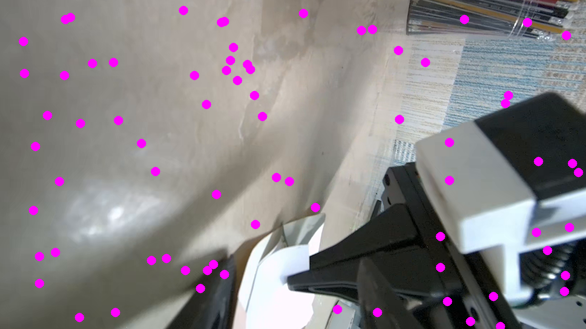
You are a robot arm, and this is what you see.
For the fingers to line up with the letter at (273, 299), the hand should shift 1.1 cm to the left.
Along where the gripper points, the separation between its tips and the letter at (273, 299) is 2.1 cm.
